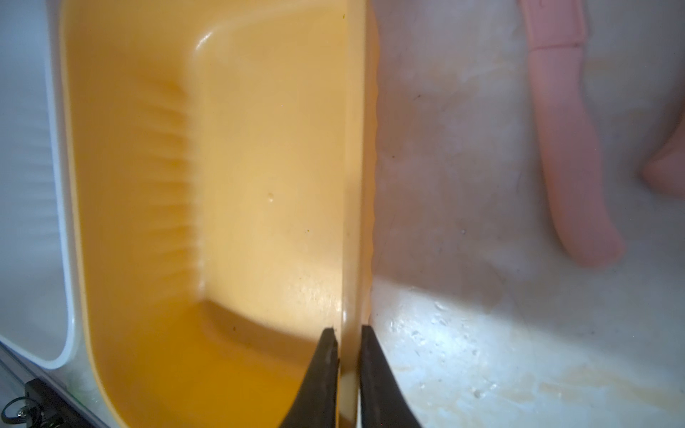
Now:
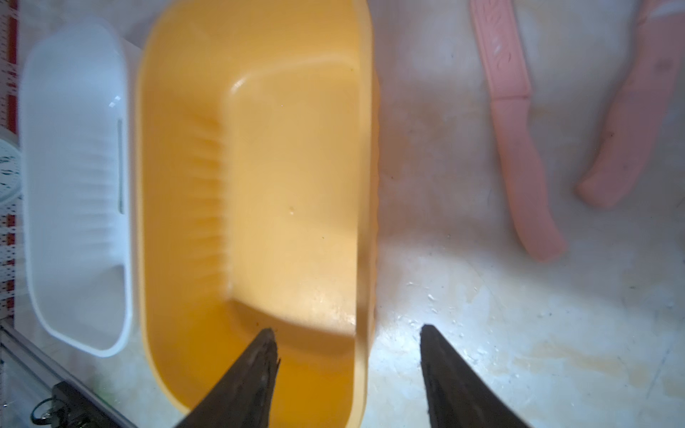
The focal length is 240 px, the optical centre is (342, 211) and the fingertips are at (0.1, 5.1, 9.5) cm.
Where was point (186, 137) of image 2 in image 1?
[139, 105]
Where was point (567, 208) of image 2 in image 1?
[626, 196]
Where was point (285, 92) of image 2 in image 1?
[261, 48]
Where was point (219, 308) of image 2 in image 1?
[190, 310]
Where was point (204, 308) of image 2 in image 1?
[171, 311]
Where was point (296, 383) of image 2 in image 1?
[274, 402]
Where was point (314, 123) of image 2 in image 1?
[297, 87]
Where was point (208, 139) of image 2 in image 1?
[170, 110]
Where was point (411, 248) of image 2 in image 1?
[415, 245]
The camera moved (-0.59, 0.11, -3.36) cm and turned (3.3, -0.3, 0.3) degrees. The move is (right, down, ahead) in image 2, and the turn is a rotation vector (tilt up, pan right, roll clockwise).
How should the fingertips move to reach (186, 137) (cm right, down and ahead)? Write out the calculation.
Match in image 1: (139, 105)
Lens distortion: small
Without the rotation = (139, 105) rotated by (-3.3, 0.3, -0.3) degrees = (145, 123)
Parallax in x = 145 - 186 = -41 px
Pixels from centre = 145 - 342 = -197 px
Depth = (focal length * move right - pixels from centre * move ahead) / parallax = (240 * (-0.59) - (-197) * (-3.36)) / (-41) = (-141.6 - 661.92) / (-41) = -803.52 / (-41) = 19.6 cm
Right of the camera ~ -12.8 cm
Down from the camera ~ -5.6 cm
From the fingertips = (right, down, depth) - fingertips = (-12.8, -5.6, 19.6) - (0.1, 5.1, 9.5) = (-12.9, -10.7, 10.1) cm
Between the fingers? no
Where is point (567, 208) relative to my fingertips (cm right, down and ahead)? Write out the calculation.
Match in image 1: (626, 196)
Lens distortion: small
Without the rotation = (626, 196) rotated by (-3.3, 0.3, -0.3) degrees = (628, 208)
Parallax in x = 628 - 567 = 61 px
Pixels from centre = 628 - 342 = 286 px
Depth = (focal length * move right - pixels from centre * move ahead) / parallax = (240 * (-0.59) - 286 * (-3.36)) / 61 = (-141.6 - (-960.96)) / 61 = 819.36 / 61 = 13.4 cm
Right of the camera = (x - centre x) * depth / focal length = (567 - 342) * 13.4 / 240 = 12.6 cm
Down from the camera = (y - centre y) * depth / focal length = (208 - 211) * 13.4 / 240 = -0.2 cm
From the fingertips = (right, down, depth) - fingertips = (12.6, -0.2, 13.4) - (0.1, 5.1, 9.5) = (12.5, -5.3, 3.9) cm
Between the fingers? no
